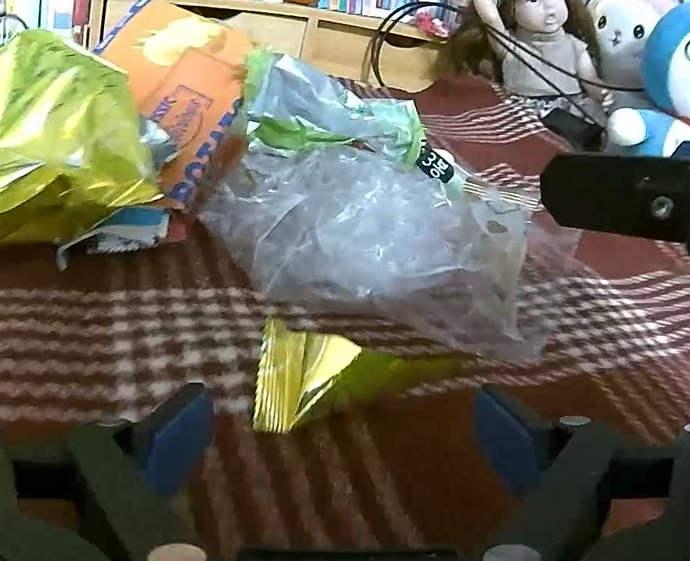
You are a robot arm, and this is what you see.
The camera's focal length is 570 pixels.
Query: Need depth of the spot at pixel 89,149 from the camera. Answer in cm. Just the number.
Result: 20.7
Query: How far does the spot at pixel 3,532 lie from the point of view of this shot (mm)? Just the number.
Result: 58
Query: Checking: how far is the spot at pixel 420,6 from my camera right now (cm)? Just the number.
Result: 62.0
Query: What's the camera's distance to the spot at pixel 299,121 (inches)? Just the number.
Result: 10.6
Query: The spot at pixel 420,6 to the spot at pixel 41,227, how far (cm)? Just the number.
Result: 55.3
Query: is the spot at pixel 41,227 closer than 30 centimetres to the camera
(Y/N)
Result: Y
